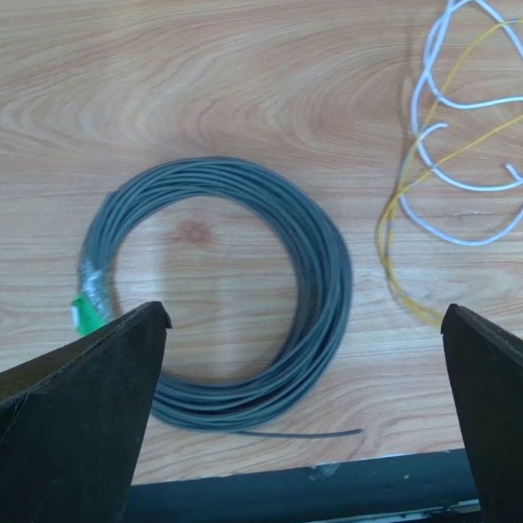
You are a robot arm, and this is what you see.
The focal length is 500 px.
**Question:** How much distance separates the camera from the grey coil, in centimeters? Reply in plain English.
**Answer:** Roughly 22.7 cm.

**Question:** is the gripper right of the grey coil
**Answer:** Yes.

